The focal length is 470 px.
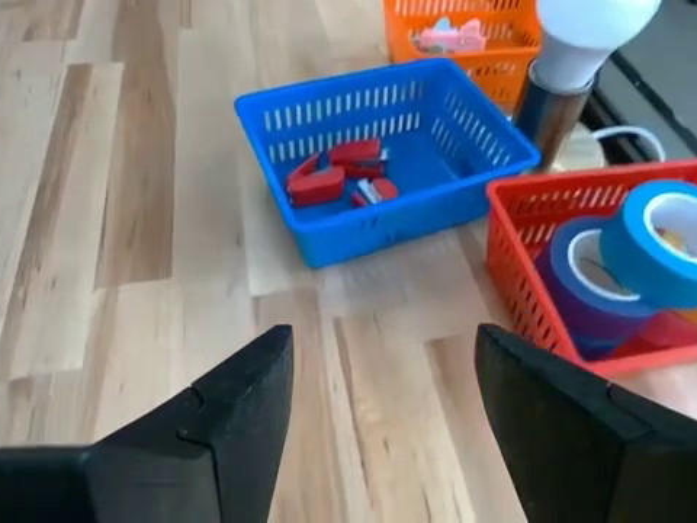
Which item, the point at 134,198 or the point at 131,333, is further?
the point at 134,198

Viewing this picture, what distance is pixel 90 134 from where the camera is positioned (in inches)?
13.49

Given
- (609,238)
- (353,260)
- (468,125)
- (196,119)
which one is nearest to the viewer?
(609,238)

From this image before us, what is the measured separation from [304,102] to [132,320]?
16.9 centimetres

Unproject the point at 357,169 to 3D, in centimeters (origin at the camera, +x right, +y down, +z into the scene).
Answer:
(0.6, -6.2, 31.8)

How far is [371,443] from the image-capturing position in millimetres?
228

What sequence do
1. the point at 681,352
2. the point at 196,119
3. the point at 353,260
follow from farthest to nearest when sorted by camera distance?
1. the point at 196,119
2. the point at 353,260
3. the point at 681,352

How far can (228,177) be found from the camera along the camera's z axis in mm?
326

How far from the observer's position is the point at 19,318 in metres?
0.254

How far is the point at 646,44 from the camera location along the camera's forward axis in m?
2.219

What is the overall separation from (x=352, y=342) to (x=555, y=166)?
0.632ft

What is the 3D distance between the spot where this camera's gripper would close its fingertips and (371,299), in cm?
16.7

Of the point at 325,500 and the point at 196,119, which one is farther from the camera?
the point at 196,119

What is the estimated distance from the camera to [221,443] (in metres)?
0.061

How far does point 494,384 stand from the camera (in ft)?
0.308

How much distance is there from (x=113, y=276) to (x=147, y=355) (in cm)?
5.8

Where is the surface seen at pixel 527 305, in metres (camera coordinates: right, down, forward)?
(0.091, 0.023, 0.240)

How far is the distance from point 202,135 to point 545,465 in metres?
0.332

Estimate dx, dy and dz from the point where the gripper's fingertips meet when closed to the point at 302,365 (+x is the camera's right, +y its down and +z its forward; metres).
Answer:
(-0.035, 0.036, 0.141)

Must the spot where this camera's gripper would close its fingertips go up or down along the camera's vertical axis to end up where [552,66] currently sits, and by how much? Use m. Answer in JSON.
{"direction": "up", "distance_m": 0.130}

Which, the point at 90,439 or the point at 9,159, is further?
the point at 9,159

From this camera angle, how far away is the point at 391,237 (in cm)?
28.6

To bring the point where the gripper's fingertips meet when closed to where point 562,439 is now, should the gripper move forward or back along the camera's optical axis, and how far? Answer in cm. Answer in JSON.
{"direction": "back", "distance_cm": 3.8}

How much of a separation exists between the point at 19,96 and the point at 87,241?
170mm

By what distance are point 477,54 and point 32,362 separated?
0.338 m

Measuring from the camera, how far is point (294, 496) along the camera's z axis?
0.213 m

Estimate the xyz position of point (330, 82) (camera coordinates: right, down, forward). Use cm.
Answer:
(-1.2, -11.6, 30.3)
